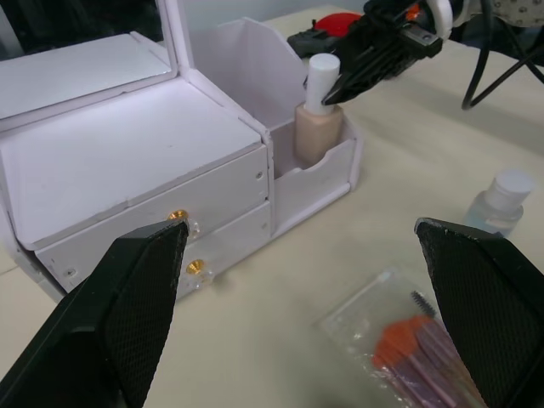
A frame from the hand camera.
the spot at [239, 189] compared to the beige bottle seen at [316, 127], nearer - The spot at [239, 189].
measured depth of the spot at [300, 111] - 0.300 m.
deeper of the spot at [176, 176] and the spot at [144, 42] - The spot at [144, 42].
